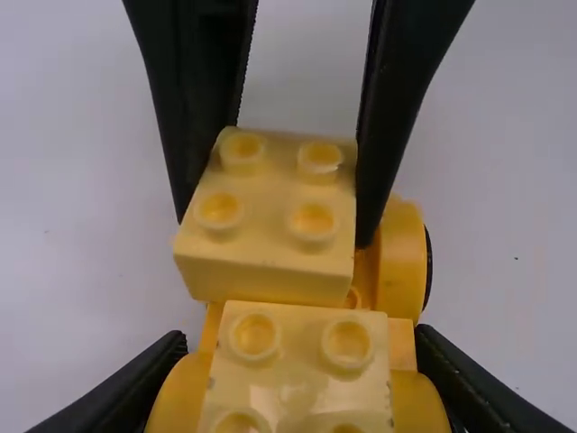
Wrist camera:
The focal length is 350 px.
How far are the fingers' ends from the light yellow block at <297, 365>?
(1) 2cm
(2) 3cm
2
